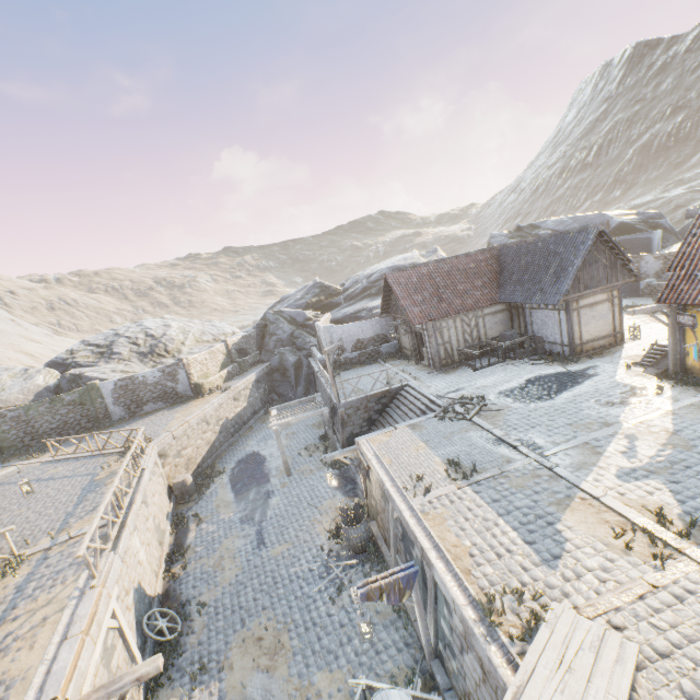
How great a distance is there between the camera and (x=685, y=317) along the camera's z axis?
1180 centimetres

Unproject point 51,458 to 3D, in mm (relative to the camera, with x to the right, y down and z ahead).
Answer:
(-17351, 6335, 20375)

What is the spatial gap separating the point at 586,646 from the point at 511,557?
1989mm

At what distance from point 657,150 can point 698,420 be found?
315 feet

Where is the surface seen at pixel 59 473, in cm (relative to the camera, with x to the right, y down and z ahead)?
(-1497, 634, 1805)

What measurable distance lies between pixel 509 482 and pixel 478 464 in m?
1.25

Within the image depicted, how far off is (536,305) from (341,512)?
14.1 meters

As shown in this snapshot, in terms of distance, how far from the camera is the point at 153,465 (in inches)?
674

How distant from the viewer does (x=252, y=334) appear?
3722 centimetres

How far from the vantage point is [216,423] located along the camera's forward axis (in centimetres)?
2392

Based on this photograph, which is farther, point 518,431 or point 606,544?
point 518,431

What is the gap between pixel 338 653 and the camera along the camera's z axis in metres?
9.46

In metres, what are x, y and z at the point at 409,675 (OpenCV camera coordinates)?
(1.46, 7.98, 8.59)

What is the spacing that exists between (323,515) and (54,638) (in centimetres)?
914

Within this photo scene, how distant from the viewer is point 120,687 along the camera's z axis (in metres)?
6.93

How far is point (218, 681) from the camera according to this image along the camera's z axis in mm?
9461

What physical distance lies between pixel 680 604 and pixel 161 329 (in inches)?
1573

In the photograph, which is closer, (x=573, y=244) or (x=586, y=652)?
(x=586, y=652)

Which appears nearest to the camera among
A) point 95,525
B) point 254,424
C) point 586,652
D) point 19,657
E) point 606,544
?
point 586,652

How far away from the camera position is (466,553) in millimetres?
7672

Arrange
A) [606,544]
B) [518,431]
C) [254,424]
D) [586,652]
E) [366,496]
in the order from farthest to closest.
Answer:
[254,424]
[366,496]
[518,431]
[606,544]
[586,652]

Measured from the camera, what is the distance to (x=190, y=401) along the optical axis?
26.0m

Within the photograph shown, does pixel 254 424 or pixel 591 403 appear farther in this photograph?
pixel 254 424
